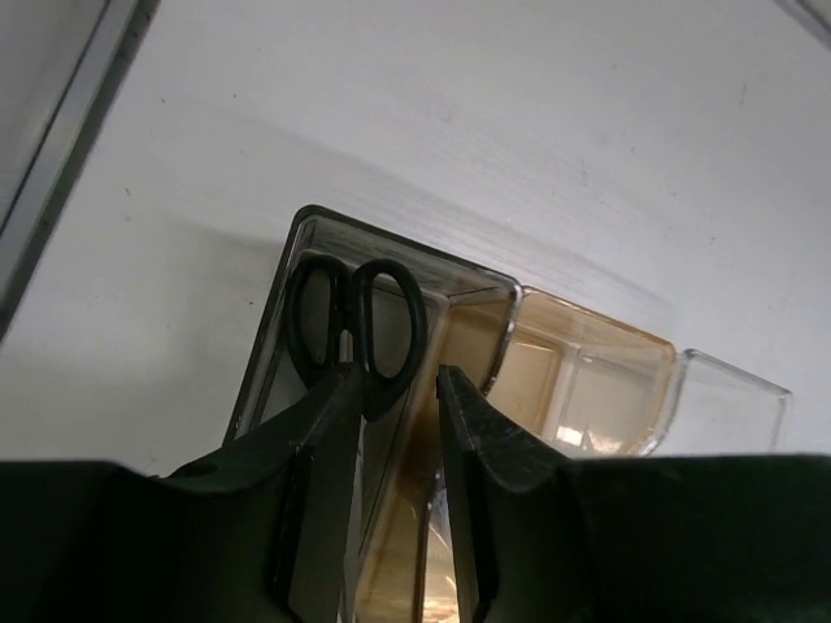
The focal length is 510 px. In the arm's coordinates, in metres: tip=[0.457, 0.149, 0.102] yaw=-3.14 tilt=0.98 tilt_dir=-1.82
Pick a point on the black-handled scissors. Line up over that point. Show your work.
Black-handled scissors: at (357, 326)
Where the gripper would land: (366, 367)
Offset right in the picture ≈ -0.003 m
Offset up in the picture ≈ 0.015 m
Picture right, in the arm's axes = (cos(yaw), sin(yaw)) = (cos(-3.14), sin(-3.14)) = (-1.000, -0.002)
Picture up, in the arm's axes = (-sin(yaw), cos(yaw)) = (0.002, -1.000)
Move = offset right × picture right + offset up × picture up = -0.003 × (-1.000, -0.002) + 0.015 × (0.002, -1.000) = (0.003, -0.015) m
New position = tip + move = (0.457, 0.149) + (0.003, -0.015) = (0.460, 0.134) m
Length of the move = √(0.003² + (-0.015)²) = 0.015 m
Lined up before the move (within 0.02 m)? 0.015 < 0.02, so yes
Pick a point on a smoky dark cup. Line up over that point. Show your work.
Smoky dark cup: at (279, 351)
Where the gripper would land: (366, 367)
Offset right in the picture ≈ -0.028 m
Offset up in the picture ≈ 0.006 m
Picture right, in the arm's axes = (cos(yaw), sin(yaw)) = (cos(-3.14), sin(-3.14)) = (-1.000, -0.002)
Picture up, in the arm's axes = (-sin(yaw), cos(yaw)) = (0.002, -1.000)
Move = offset right × picture right + offset up × picture up = -0.028 × (-1.000, -0.002) + 0.006 × (0.002, -1.000) = (0.028, -0.006) m
New position = tip + move = (0.457, 0.149) + (0.028, -0.006) = (0.485, 0.143) m
Length of the move = √(0.028² + (-0.006)²) = 0.029 m
Lined up before the move (within 0.02 m)? 0.029 ≥ 0.02, so no
